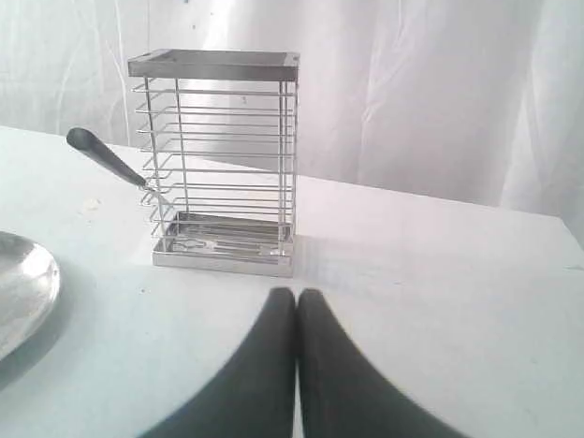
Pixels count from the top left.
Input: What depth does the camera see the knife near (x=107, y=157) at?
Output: about 0.404 m
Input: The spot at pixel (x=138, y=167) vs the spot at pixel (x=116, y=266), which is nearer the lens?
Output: the spot at pixel (x=116, y=266)
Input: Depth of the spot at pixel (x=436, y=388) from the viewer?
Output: about 0.390 m
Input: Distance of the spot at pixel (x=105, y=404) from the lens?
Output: about 0.352 m
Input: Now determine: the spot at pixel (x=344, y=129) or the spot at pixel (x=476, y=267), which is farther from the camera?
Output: the spot at pixel (x=344, y=129)
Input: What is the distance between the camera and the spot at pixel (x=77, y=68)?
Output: about 0.903 m
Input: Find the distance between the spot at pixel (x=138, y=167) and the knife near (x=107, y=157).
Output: about 0.413 m
